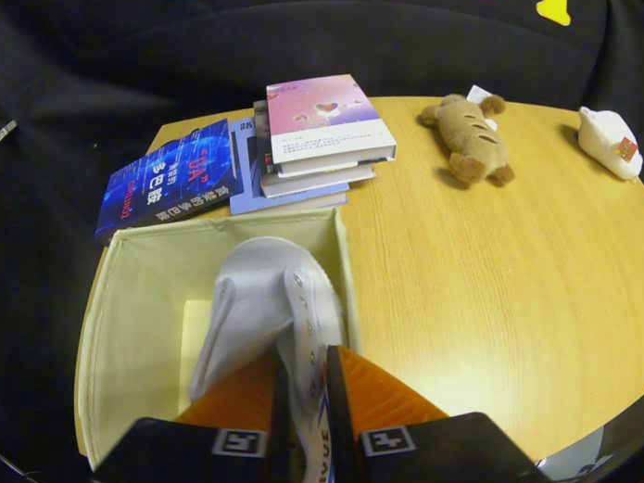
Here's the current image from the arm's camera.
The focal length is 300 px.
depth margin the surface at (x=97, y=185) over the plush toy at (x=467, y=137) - 24.8 centimetres.
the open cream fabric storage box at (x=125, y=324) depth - 22.2 centimetres.
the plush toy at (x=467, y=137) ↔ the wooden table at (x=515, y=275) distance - 25.5 centimetres.
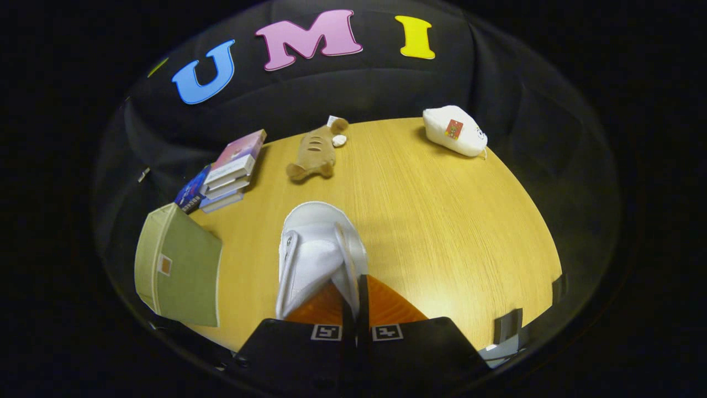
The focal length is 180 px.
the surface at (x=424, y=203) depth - 34.9 centimetres.
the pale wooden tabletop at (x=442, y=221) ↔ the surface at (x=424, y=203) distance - 5.9 centimetres.
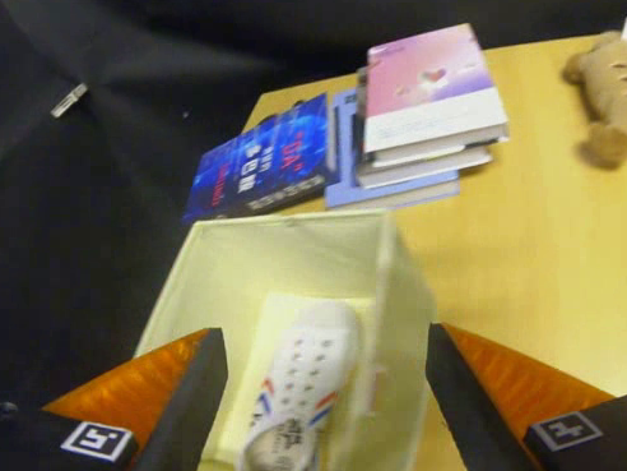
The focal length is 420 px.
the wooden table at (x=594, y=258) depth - 36.0 centimetres.
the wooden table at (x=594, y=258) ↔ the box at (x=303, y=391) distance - 32.3 centimetres.
